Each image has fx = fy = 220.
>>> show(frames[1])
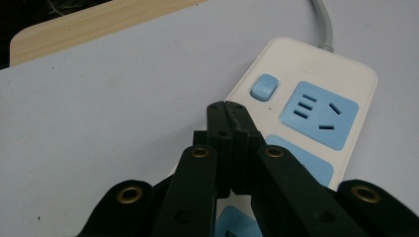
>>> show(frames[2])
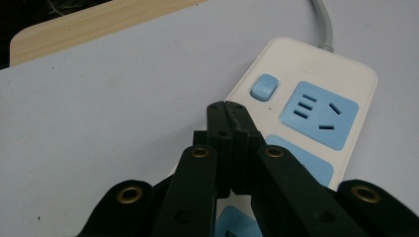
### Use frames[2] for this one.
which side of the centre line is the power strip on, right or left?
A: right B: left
A: right

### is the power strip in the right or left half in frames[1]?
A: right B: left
A: right

